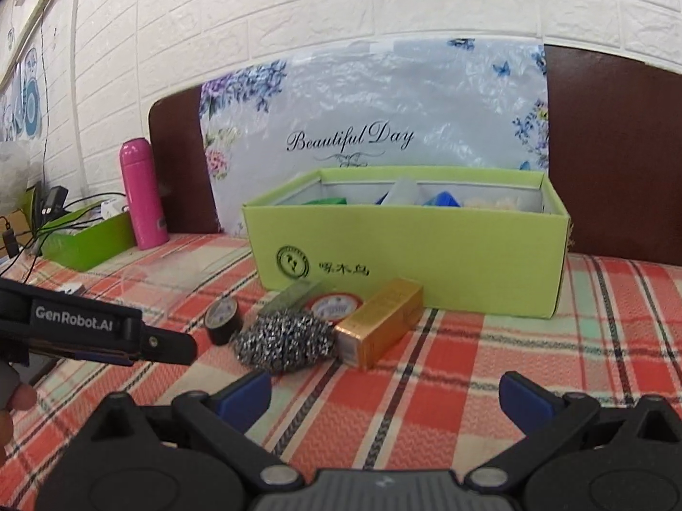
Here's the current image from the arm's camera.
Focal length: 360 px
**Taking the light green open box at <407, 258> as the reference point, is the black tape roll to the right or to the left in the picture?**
left

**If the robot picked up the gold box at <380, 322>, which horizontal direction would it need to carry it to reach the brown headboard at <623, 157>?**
right

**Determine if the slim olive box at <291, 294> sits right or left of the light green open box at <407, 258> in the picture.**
left

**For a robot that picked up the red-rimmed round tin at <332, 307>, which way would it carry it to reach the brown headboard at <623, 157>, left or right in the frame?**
right

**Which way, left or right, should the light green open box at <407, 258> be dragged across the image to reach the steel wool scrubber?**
left

